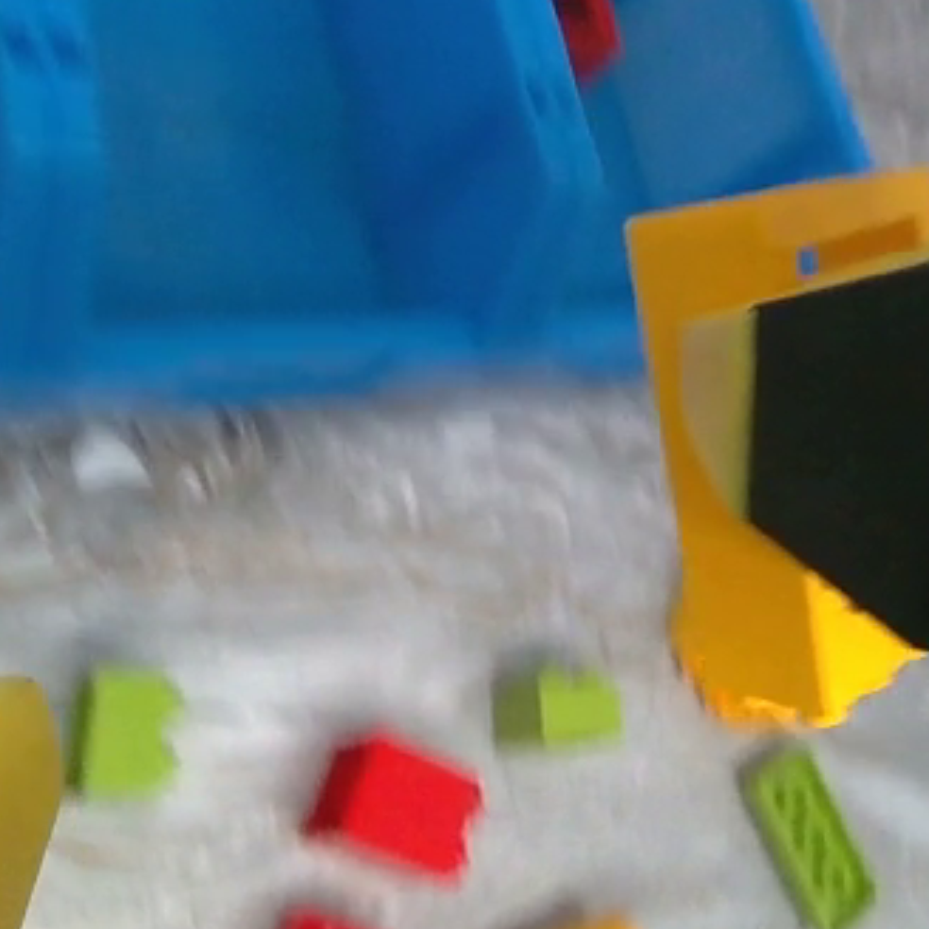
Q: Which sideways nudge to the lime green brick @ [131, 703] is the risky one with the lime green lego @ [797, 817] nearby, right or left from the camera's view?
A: right
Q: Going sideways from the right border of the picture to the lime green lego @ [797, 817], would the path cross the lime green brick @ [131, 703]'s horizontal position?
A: no
